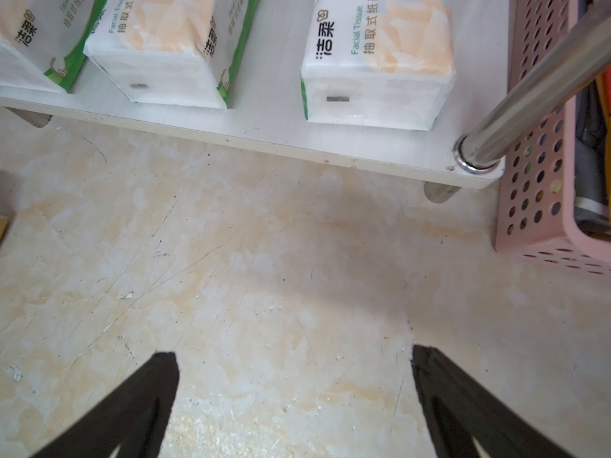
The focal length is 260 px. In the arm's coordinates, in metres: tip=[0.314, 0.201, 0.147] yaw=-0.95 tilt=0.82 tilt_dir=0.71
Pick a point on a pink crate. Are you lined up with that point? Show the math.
Pink crate: at (536, 157)
Where the gripper would land if it went straight down: (309, 345)
Error right in the image ≈ 0.179 m
Error up in the image ≈ 0.129 m
Image right, in the arm's axes = (cos(yaw), sin(yaw)) = (cos(-0.95), sin(-0.95)) = (0.582, -0.813)
Image up, in the arm's axes = (-sin(yaw), cos(yaw)) = (0.813, 0.582)
Move = error right * image right + error up * image up = 0.179 * (0.582, -0.813) + 0.129 * (0.813, 0.582) = (0.209, -0.070) m
Goal = tip + move = (0.314, 0.201) + (0.209, -0.070) = (0.523, 0.131) m
Distance to move = sqrt(0.209^2 + (-0.070)^2) = 0.220 m
Lined up (within 0.02 m)? 0.220 >= 0.02, so no
